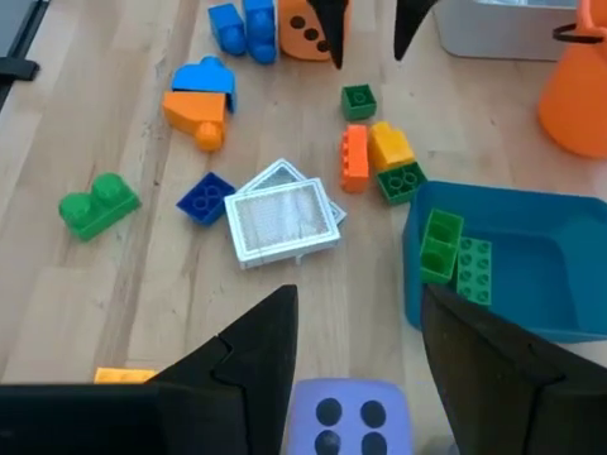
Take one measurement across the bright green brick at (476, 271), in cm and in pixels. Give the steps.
Physical size ≈ 3.2 cm
Endpoints: (458, 271), (491, 271)
Size in the image = 491 − 458 = 33 px
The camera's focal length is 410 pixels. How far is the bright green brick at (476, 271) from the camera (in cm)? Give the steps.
Depth = focal length × physical size ÷ size in the image = 410 × 3.2 ÷ 33 = 39.8 cm
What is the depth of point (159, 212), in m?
0.397
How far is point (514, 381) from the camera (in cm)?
6.3
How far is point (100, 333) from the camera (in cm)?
34.3
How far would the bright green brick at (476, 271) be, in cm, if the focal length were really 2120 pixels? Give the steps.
Depth = focal length × physical size ÷ size in the image = 2120 × 3.2 ÷ 33 = 205.6 cm
